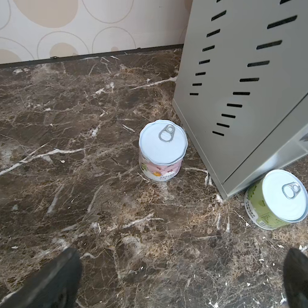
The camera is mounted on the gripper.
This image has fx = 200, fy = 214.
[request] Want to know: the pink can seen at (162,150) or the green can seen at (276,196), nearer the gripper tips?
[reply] The pink can.
